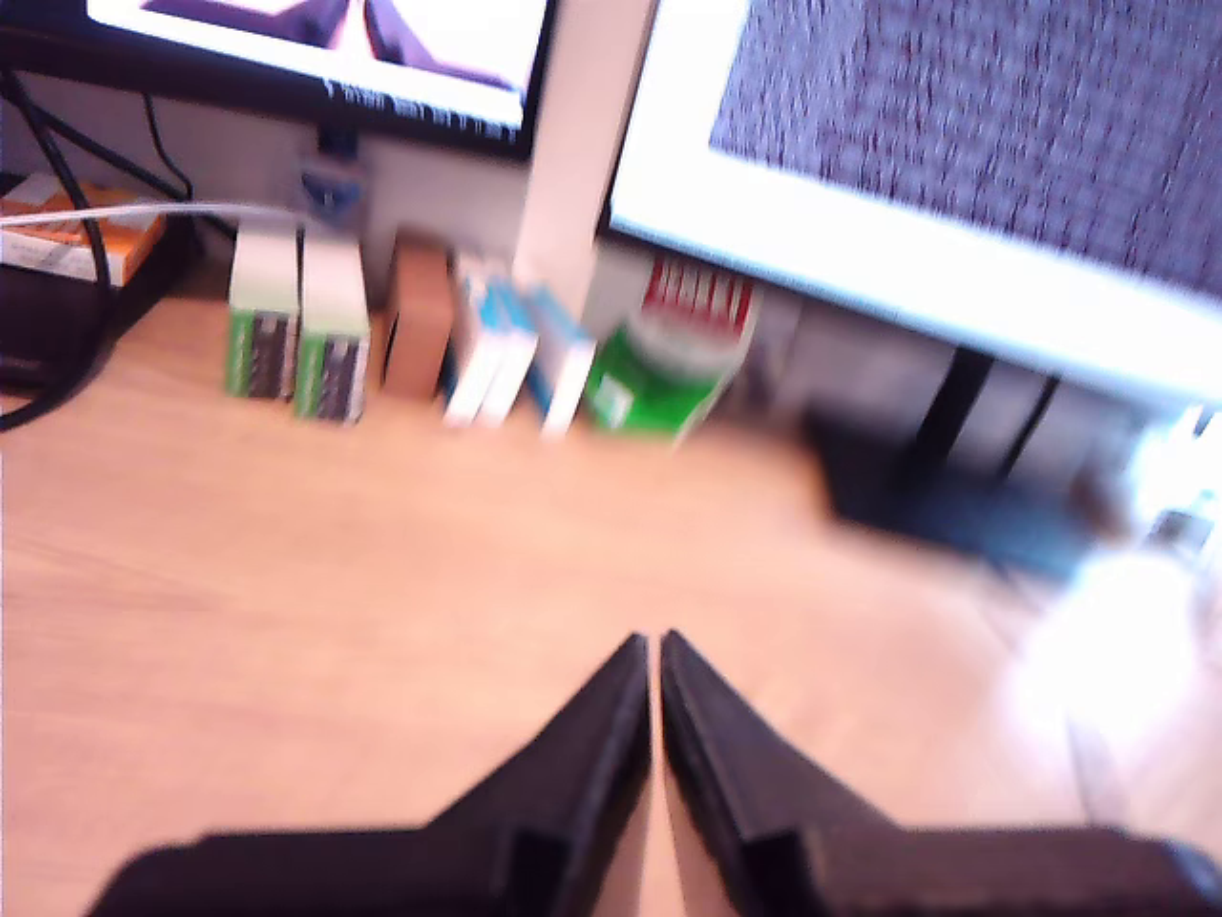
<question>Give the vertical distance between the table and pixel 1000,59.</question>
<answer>25.3 cm</answer>
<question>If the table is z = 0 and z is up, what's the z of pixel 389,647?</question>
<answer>0.0 cm</answer>
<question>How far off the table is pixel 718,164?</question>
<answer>16.5 cm</answer>
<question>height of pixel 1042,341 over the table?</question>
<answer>13.0 cm</answer>
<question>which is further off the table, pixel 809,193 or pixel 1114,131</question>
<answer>pixel 1114,131</answer>
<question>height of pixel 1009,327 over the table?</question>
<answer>13.2 cm</answer>
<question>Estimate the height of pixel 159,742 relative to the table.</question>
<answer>0.0 cm</answer>
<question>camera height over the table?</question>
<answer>22.8 cm</answer>
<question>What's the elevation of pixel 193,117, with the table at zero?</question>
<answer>8.9 cm</answer>
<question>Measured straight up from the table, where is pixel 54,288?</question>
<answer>1.7 cm</answer>
